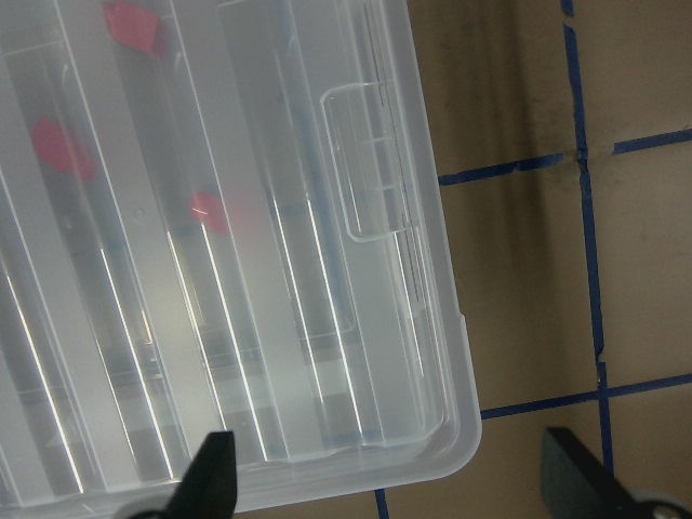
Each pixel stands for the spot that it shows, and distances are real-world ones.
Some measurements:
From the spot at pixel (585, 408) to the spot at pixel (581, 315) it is 99 millimeters.
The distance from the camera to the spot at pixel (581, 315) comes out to 483 millimeters.
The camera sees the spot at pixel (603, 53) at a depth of 436 millimeters.
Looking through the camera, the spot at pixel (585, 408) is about 502 millimeters away.
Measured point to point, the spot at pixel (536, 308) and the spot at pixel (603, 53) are 236 millimeters apart.
